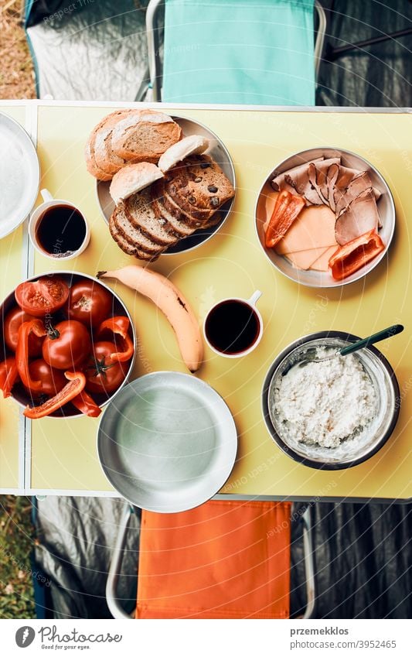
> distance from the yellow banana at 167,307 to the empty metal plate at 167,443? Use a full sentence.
As the crow flies, the yellow banana at 167,307 to the empty metal plate at 167,443 is 20.3 cm.
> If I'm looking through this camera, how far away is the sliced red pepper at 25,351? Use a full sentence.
Along the camera's viewing axis, the sliced red pepper at 25,351 is 103.6 cm out.
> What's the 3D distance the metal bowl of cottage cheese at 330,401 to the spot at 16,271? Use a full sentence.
The Euclidean distance from the metal bowl of cottage cheese at 330,401 to the spot at 16,271 measures 51.3 cm.
